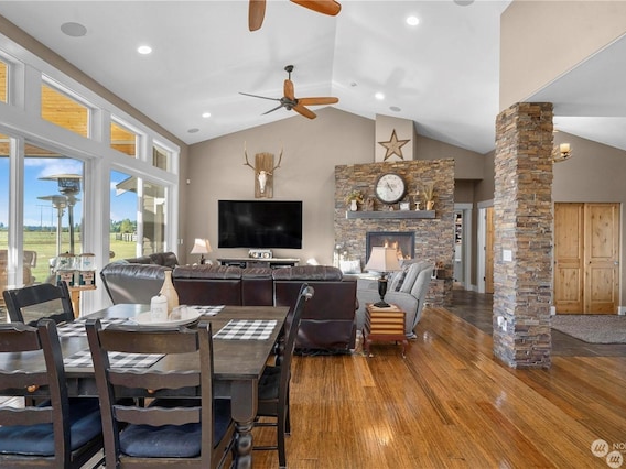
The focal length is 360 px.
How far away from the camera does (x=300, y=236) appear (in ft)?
26.8

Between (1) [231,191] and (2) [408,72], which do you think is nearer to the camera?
(2) [408,72]

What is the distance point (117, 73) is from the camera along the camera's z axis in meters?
4.84

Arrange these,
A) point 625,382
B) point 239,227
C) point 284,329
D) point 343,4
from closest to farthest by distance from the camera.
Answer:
point 284,329 < point 625,382 < point 343,4 < point 239,227

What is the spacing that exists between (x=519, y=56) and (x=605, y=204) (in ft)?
13.8

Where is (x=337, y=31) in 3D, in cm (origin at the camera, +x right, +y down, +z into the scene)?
(35, -282, 502)

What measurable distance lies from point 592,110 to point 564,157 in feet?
3.52

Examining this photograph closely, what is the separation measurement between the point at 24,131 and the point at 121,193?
217 cm

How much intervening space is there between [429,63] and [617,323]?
4.92m

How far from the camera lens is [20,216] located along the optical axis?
3638 mm

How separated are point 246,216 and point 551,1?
645 cm

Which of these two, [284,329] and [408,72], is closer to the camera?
[284,329]

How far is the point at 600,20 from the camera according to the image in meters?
2.57

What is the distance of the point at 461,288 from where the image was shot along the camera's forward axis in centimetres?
886

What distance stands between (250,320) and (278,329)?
0.26m

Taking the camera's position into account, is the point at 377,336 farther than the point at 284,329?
Yes

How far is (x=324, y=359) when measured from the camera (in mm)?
3879

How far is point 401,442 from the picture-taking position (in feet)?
7.64

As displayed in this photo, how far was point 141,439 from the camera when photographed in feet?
4.83

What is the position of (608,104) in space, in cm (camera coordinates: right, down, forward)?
(299, -132, 355)

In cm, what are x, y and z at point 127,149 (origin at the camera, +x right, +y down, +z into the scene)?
(-298, -137, 593)

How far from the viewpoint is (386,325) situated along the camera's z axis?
157 inches

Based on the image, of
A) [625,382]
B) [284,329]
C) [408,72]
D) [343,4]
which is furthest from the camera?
[408,72]
